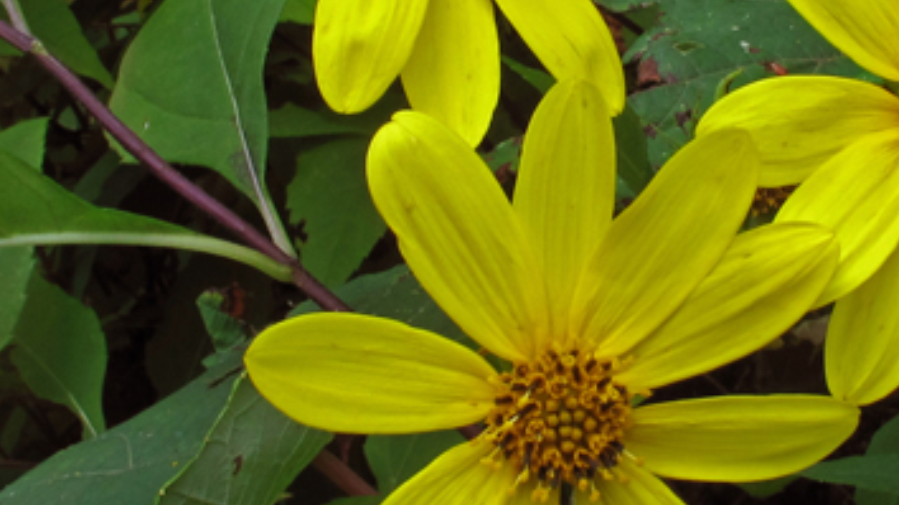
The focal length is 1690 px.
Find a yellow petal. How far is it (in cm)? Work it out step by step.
Pixel: (565, 189)
Edges: (557, 338), (572, 82)
Span in pixels = √((572 − 557)² + (338 − 82)²) = 256 px
Real span ≈ 2.8 cm
Depth = focal length × real span / span in pixels = 1690 × 2.8 / 256 = 18.5 cm
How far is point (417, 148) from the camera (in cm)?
17.9
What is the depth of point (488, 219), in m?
0.18
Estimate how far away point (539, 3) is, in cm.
21.2
